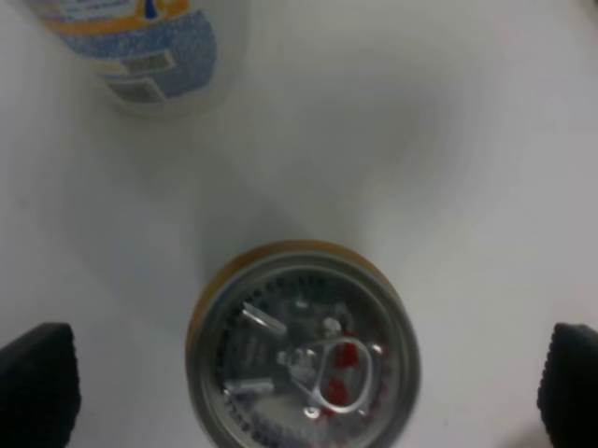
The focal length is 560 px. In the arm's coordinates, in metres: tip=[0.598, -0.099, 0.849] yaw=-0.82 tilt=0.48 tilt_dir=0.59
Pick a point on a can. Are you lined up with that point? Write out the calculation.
Can: pixel (304, 358)
Spot straight below the gripper: (306, 355)
Offset right in the picture ≈ -0.001 m
Offset up in the picture ≈ -0.001 m
Picture right, in the arm's axes = (cos(yaw), sin(yaw)) = (cos(-0.82), sin(-0.82)) = (0.682, -0.731)
Picture up, in the arm's axes = (-sin(yaw), cos(yaw)) = (0.731, 0.682)
Move = offset right × picture right + offset up × picture up = -0.001 × (0.682, -0.731) + (-0.001) × (0.731, 0.682) = (-0.001, 0.000) m
Target = tip + move = (0.598, -0.099) + (-0.001, 0.000) = (0.597, -0.099) m
Length of the move = √((-0.001)² + 0.000²) = 0.001 m
Lined up (within 0.02 m)? 0.001 < 0.02, so yes
